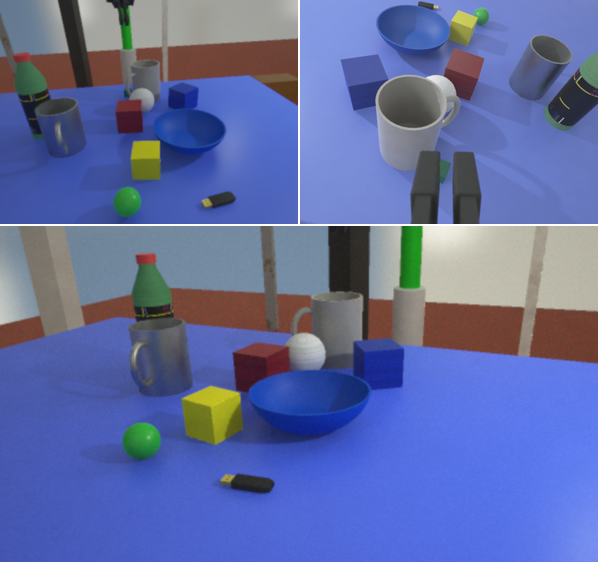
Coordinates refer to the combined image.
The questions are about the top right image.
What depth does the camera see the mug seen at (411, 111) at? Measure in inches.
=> The estimated depth of the mug seen at (411, 111) from the camera is 14.2 inches.
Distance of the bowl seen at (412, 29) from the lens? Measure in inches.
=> The picture puts the bowl seen at (412, 29) at a depth of 20.9 inches.
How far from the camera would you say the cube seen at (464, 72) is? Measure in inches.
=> The camera sees the cube seen at (464, 72) at a depth of 15.7 inches.
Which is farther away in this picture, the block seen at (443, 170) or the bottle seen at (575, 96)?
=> Out of the block seen at (443, 170) and the bottle seen at (575, 96), the one further from the camera is the bottle.
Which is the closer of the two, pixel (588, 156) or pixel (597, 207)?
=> Between pixel (588, 156) and pixel (597, 207), the one more in the foreground is pixel (597, 207).
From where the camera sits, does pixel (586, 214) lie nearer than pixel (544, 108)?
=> Yes.
